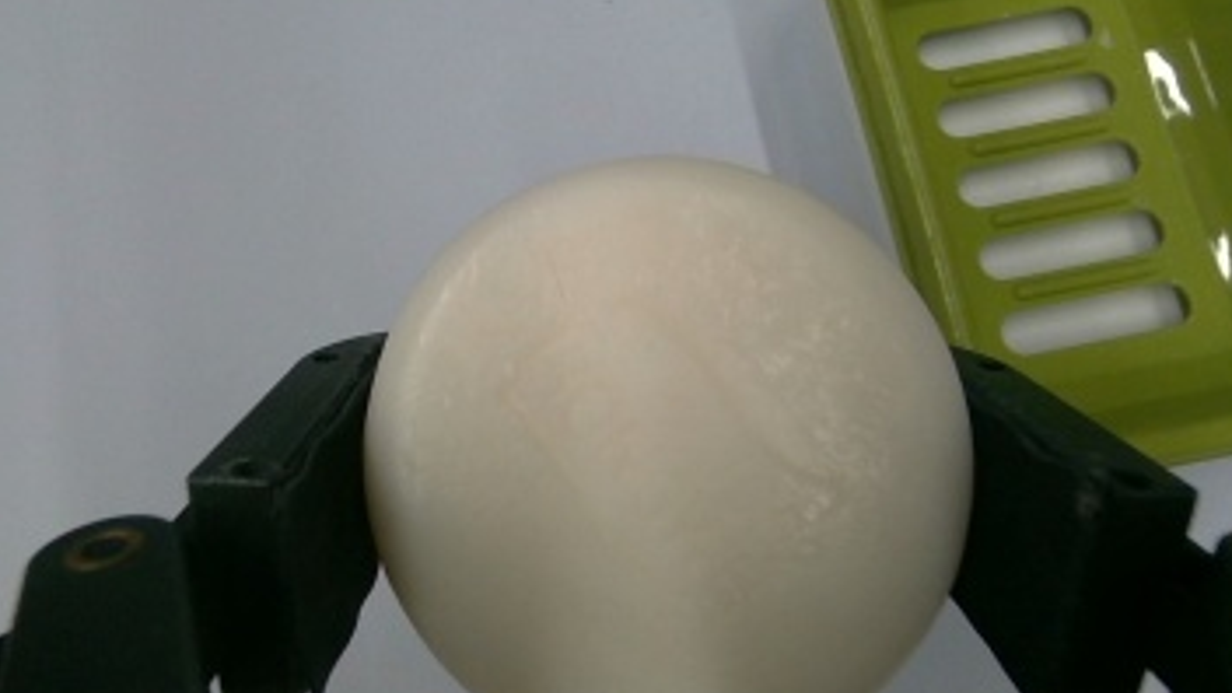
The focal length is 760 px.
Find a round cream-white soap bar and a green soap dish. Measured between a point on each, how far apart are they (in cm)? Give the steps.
Round cream-white soap bar: at (670, 449), depth ≈ 7.2 cm
Green soap dish: at (1079, 36), depth ≈ 17.8 cm
Offset in the image plane ≈ 13.7 cm
Depth offset = 17.8 − 7.2 = 10.6 cm
Total distance = √(offset in the image plane² + depth offset²) = √(13.7² + 10.6²) = 17.3 cm
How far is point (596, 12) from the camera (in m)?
0.19
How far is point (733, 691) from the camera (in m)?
0.07
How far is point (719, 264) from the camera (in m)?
0.07
